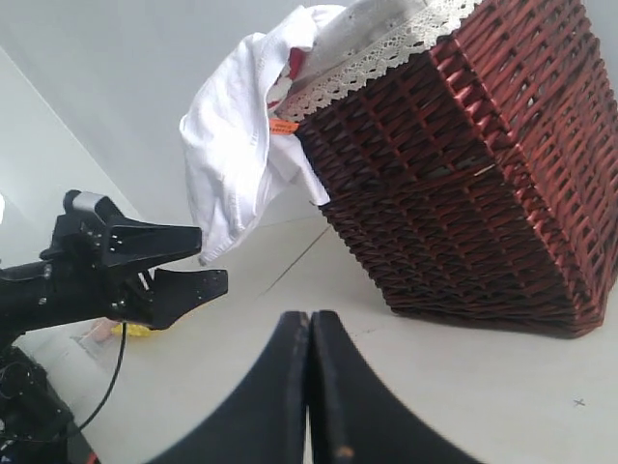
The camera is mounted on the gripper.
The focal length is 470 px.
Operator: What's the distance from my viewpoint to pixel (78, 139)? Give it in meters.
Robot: 1.871 meters
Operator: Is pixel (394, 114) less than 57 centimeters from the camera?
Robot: yes
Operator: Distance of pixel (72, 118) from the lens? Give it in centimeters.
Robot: 176.2 centimeters
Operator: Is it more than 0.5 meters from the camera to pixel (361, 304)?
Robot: yes
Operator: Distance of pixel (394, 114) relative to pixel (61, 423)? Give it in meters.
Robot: 1.079 meters
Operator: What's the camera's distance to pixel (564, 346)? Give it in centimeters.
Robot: 45.5 centimeters
